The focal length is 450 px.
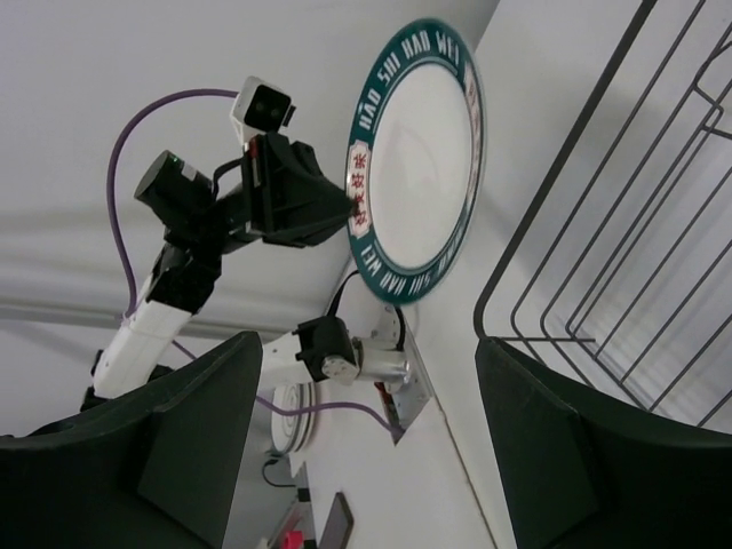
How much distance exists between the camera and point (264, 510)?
1585 mm

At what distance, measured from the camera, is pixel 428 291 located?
263mm

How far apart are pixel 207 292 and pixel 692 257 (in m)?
0.456

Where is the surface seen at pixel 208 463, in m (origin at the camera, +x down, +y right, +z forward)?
(0.042, -0.038, 0.103)

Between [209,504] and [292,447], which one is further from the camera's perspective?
[292,447]

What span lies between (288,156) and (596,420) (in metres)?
0.378

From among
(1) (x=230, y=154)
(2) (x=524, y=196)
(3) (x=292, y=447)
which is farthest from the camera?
(3) (x=292, y=447)

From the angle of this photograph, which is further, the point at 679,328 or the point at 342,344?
the point at 342,344

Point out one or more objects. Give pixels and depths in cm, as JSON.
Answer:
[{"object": "rack", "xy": [641, 229], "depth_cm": 37.9}, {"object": "teal plate", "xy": [418, 160], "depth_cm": 29.9}]

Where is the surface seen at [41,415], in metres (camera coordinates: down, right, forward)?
(0.332, -0.813, 1.087)

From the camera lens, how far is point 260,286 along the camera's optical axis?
100.2cm

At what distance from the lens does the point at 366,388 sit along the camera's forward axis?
80.1cm

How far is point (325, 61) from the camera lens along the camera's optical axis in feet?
2.404

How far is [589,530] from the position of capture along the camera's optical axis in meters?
0.073

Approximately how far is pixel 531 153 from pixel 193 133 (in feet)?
1.815

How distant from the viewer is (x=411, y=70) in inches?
11.51

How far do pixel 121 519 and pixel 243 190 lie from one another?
0.371 meters

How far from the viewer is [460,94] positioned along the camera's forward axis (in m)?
0.247
